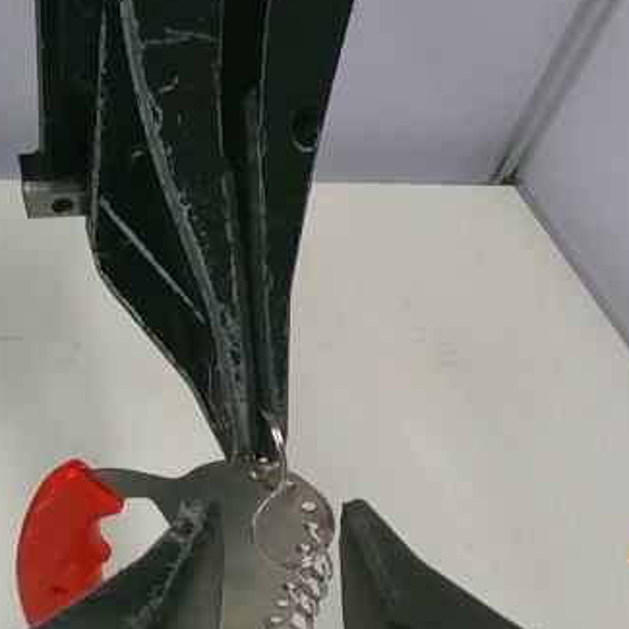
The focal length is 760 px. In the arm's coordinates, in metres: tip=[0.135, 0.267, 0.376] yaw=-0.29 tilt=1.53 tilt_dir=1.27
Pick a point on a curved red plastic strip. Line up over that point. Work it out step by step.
Curved red plastic strip: at (60, 556)
Spot straight below the gripper: (236, 609)
Offset right in the image ≈ -0.046 m
Offset up in the image ≈ 0.024 m
Image right, in the arm's axes = (cos(yaw), sin(yaw)) = (cos(-0.29), sin(-0.29)) = (0.958, -0.286)
Image up, in the arm's axes = (-sin(yaw), cos(yaw)) = (0.286, 0.958)
Move = offset right × image right + offset up × image up = -0.046 × (0.958, -0.286) + 0.024 × (0.286, 0.958) = (-0.037, 0.036) m
Goal = tip + move = (0.135, 0.267) + (-0.037, 0.036) = (0.098, 0.303) m
Length of the move = √((-0.037)² + 0.036²) = 0.052 m
Already lined up (within 0.02 m)? 0.052 ≥ 0.02, so no
